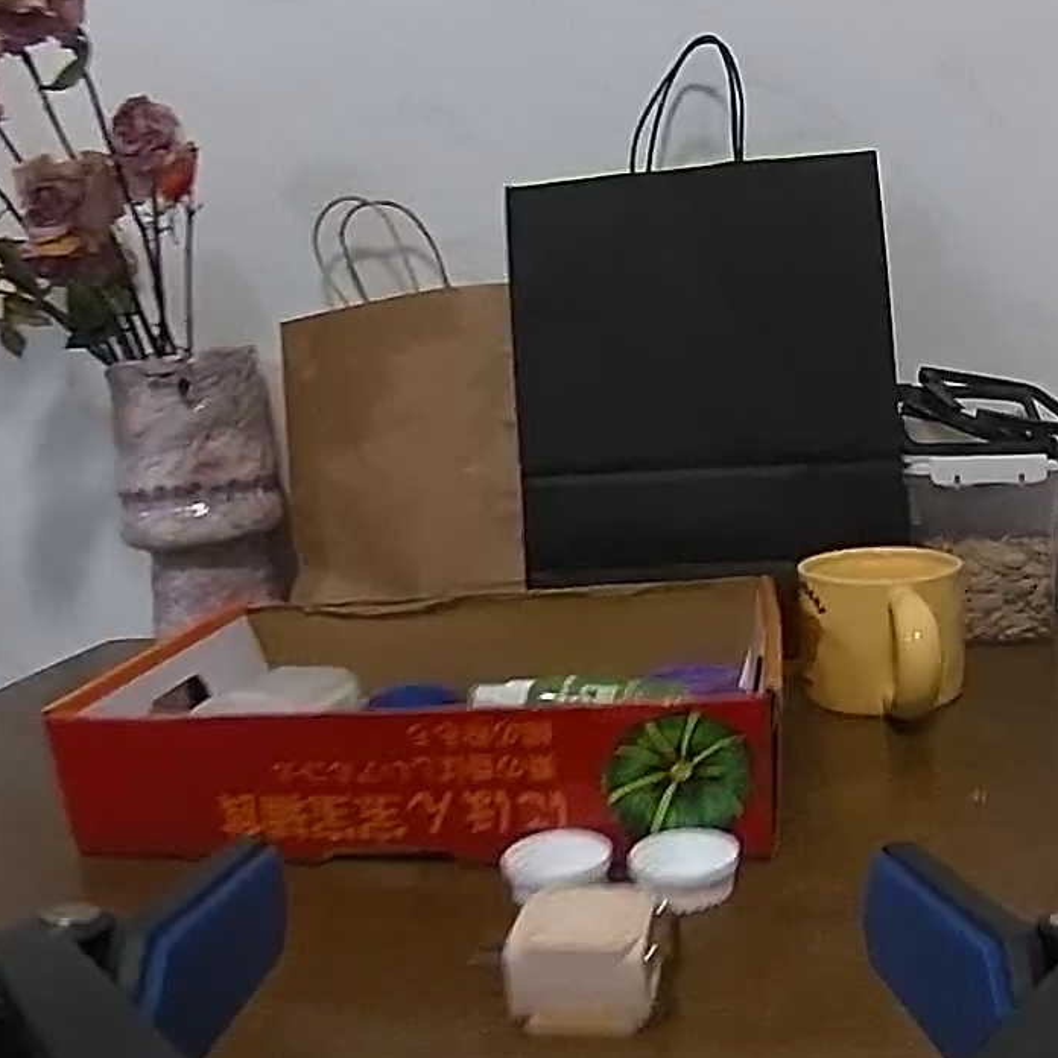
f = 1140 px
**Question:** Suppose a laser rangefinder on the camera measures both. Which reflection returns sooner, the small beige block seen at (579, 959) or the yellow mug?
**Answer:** the small beige block

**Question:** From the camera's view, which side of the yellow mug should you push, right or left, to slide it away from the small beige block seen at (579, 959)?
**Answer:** left

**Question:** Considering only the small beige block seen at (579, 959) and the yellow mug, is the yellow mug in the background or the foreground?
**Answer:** the background

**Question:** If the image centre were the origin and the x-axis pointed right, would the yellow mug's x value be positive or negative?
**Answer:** positive

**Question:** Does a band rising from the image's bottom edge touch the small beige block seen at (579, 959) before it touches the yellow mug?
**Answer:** yes

